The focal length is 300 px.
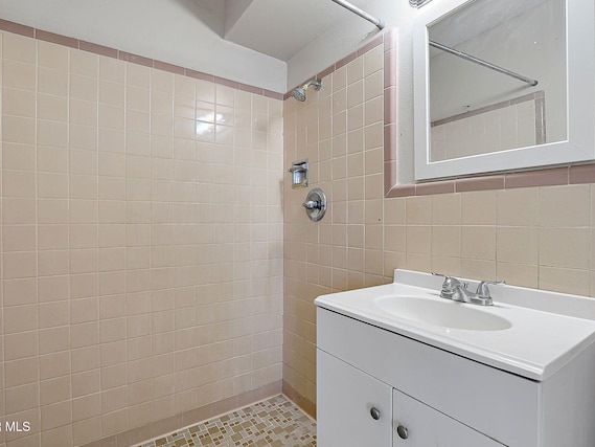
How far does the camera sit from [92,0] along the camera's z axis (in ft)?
4.50

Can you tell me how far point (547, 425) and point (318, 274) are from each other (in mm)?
1199

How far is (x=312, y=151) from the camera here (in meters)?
1.75

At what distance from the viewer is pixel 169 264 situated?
5.21 feet

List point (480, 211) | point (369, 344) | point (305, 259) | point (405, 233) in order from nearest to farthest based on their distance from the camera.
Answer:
point (369, 344), point (480, 211), point (405, 233), point (305, 259)

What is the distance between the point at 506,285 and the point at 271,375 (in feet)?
4.93

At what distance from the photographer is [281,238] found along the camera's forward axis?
1.99 m

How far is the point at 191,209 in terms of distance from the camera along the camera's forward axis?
1.65 m

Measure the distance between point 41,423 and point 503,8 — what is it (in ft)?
7.95

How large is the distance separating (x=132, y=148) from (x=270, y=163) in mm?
796

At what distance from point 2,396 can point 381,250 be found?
1720mm

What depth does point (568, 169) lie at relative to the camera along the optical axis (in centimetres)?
85

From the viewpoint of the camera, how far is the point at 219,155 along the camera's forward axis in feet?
5.70

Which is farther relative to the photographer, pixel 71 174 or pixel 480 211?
pixel 71 174

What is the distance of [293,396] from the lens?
1.88 m

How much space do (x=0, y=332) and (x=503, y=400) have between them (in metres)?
1.75

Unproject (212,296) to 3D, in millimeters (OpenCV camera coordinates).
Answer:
(-495, 426, 1726)

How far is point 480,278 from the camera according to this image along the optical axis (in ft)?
3.40

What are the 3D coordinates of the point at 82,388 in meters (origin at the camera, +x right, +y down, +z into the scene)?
(-1.00, 0.77, 1.36)

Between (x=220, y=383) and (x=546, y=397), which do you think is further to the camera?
(x=220, y=383)

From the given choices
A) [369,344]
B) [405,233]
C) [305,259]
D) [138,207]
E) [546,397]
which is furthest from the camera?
[305,259]

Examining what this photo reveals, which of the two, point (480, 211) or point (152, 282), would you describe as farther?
point (152, 282)

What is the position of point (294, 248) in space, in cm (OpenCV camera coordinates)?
(-2, 16, 190)
